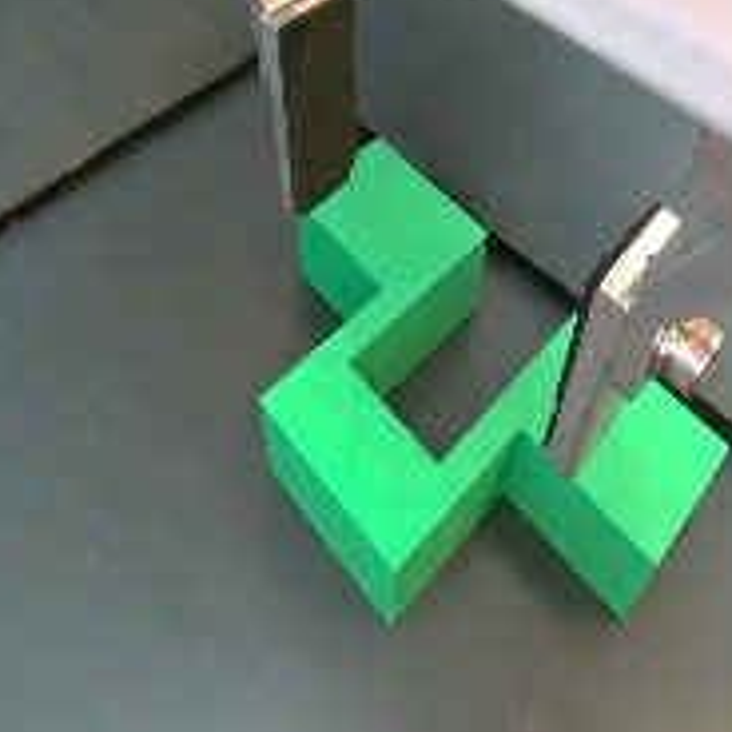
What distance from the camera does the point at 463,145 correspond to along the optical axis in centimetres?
28.0

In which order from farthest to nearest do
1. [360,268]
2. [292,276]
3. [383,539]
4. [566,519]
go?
[292,276] → [360,268] → [566,519] → [383,539]

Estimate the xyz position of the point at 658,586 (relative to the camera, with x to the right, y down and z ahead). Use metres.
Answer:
(0.097, 0.055, 0.198)

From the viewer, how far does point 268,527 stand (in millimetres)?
208

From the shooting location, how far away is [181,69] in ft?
1.027

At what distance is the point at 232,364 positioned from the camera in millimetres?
242

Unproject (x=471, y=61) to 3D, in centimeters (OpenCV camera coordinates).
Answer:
(4.7, -10.1, 28.0)

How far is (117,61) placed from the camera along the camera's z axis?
0.974ft

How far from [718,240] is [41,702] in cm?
19.2

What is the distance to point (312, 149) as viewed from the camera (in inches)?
6.73

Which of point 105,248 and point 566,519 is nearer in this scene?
point 566,519

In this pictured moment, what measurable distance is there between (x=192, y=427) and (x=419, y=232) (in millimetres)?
99

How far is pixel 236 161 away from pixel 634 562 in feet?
0.726

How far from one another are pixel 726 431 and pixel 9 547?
0.837 feet

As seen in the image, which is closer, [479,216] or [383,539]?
[383,539]

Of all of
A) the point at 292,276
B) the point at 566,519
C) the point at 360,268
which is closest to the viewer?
the point at 566,519

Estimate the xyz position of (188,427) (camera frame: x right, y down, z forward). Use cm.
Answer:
(-6.4, 1.7, 22.7)

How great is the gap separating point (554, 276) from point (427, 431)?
0.253 ft

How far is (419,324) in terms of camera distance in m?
0.229

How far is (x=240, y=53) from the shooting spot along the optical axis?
13.00 inches

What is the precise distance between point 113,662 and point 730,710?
186 millimetres

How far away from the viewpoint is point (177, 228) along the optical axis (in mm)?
279

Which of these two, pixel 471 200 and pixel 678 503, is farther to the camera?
pixel 471 200
